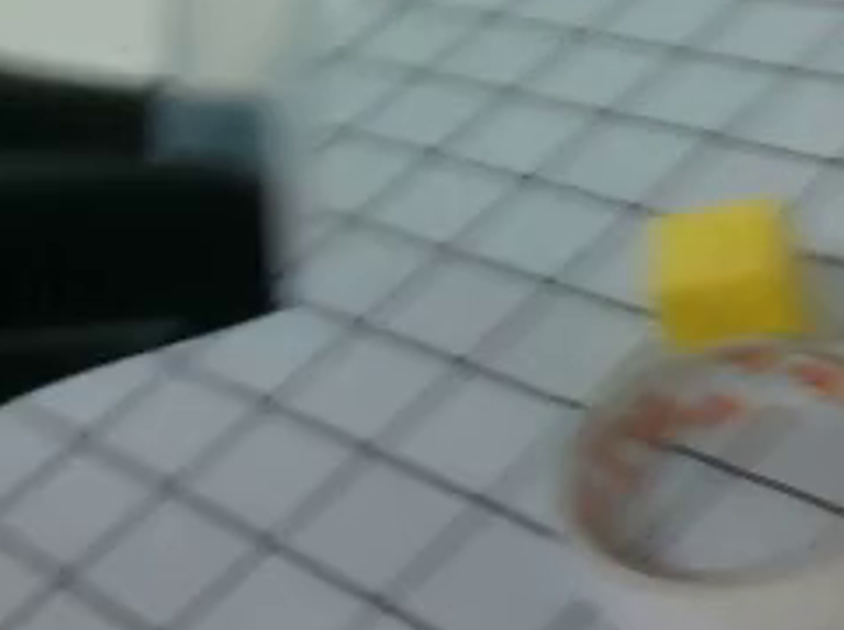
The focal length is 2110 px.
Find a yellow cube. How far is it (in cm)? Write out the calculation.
Pixel: (719, 267)
Edge pixels: (653, 284), (792, 265)
Size in pixels = sqrt((792 - 653)^2 + (284 - 265)^2) = 140 px
Actual size: about 3.3 cm
Depth = focal length * actual size / size in pixels = 2110 * 3.3 / 140 = 49.7 cm
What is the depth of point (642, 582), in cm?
45.0
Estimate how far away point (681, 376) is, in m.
0.507
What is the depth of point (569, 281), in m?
0.582
